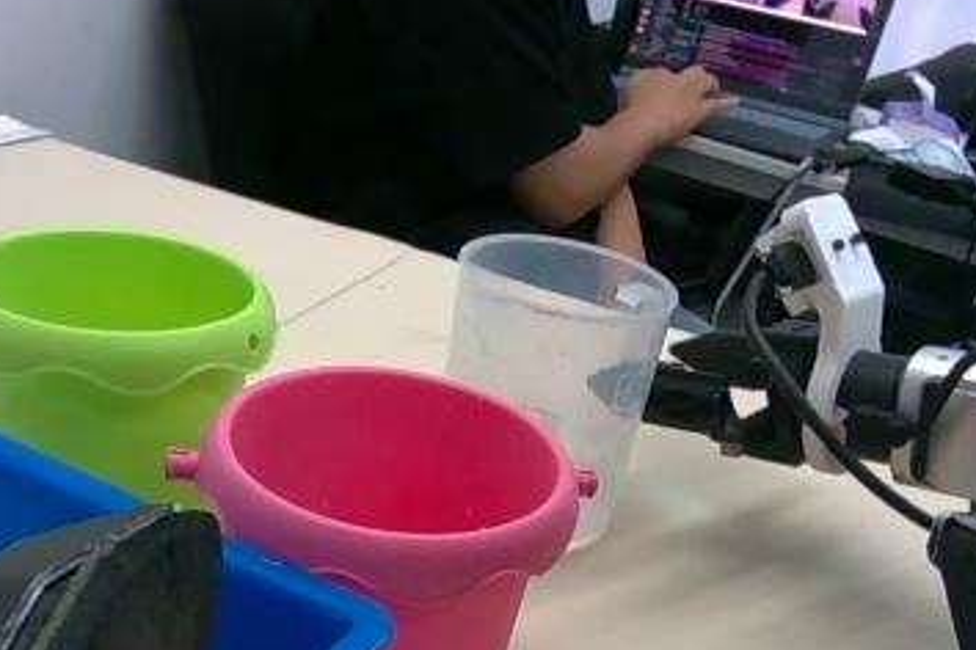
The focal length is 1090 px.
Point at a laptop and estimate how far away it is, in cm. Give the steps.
Position in the image: (767, 34)
Endpoints: (645, 4), (870, 70)
Size in the image = sqrt((870 - 645)^2 + (70 - 4)^2) = 234 px
Real size: about 32.5 cm
Depth = focal length * real size / size in the image = 1090 * 32.5 / 234 = 151.4 cm
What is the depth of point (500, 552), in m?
0.297
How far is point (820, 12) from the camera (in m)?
1.382
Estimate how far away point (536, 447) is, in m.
0.362
